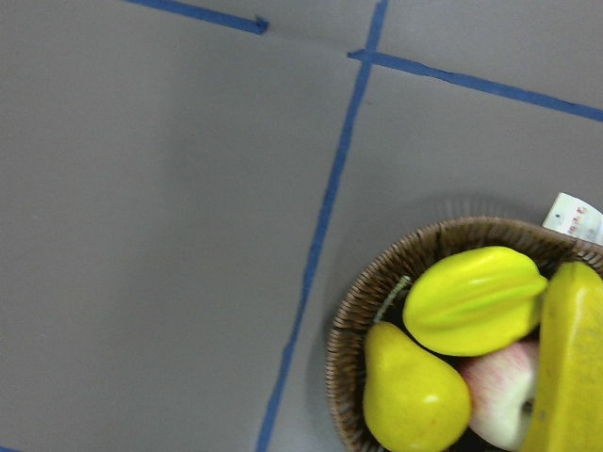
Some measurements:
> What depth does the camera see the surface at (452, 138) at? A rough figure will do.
About 364 mm.
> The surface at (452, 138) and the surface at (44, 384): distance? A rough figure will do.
About 401 mm.
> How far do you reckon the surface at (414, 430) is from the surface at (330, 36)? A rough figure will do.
About 305 mm.
